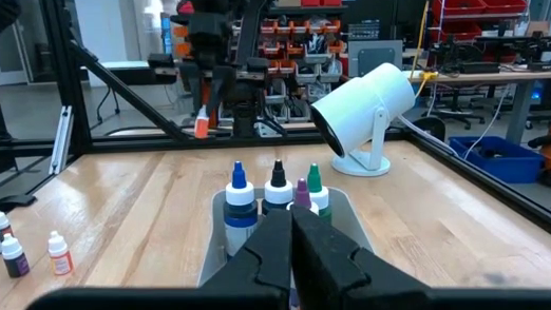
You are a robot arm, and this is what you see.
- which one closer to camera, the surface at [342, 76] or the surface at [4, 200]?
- Of the surface at [342, 76] and the surface at [4, 200], the one in front from the camera's view is the surface at [4, 200].
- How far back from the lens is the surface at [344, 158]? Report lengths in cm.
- The camera is separated from the surface at [344, 158] by 64.9 cm.
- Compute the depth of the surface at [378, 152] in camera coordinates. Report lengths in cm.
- The distance between the lens and the surface at [378, 152] is 58.4 cm.
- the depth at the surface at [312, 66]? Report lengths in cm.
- The surface at [312, 66] sits 227.7 cm from the camera.
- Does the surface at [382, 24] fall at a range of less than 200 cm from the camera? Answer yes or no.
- no
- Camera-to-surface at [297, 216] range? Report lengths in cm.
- The camera is separated from the surface at [297, 216] by 9.6 cm.
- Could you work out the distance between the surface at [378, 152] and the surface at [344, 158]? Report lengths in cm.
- The 3D distance between the surface at [378, 152] and the surface at [344, 158] comes to 7.9 cm.
